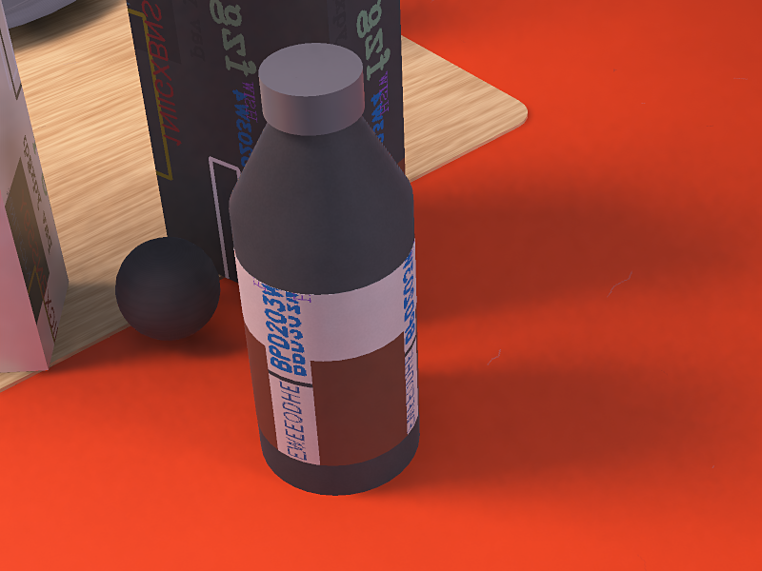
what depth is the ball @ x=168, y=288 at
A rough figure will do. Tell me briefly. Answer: 494 millimeters or so.
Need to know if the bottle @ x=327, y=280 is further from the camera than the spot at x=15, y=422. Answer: no
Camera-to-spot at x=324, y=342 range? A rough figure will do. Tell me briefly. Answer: Estimated at 413 millimeters.
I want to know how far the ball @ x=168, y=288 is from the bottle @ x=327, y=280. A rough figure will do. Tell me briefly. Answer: It comes to 115 millimeters.
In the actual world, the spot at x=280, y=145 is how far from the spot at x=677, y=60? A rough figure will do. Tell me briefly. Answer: Just about 344 millimeters.
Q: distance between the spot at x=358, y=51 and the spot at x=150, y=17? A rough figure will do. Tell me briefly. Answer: It comes to 84 millimeters.
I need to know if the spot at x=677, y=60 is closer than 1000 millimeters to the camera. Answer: yes
